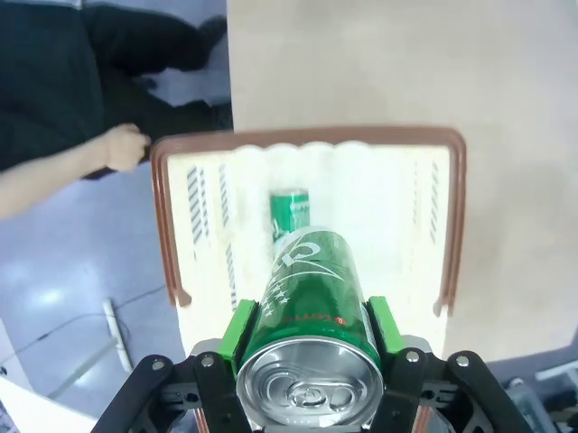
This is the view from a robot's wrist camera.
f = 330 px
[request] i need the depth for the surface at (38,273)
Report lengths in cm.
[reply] 168.2cm.
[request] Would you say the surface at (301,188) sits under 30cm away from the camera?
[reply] No.
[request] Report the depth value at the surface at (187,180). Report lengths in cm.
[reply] 30.8cm.
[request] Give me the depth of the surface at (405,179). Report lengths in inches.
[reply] 16.3in.
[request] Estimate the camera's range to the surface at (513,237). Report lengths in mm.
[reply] 407mm.
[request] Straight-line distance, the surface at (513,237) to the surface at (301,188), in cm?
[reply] 32.6cm.
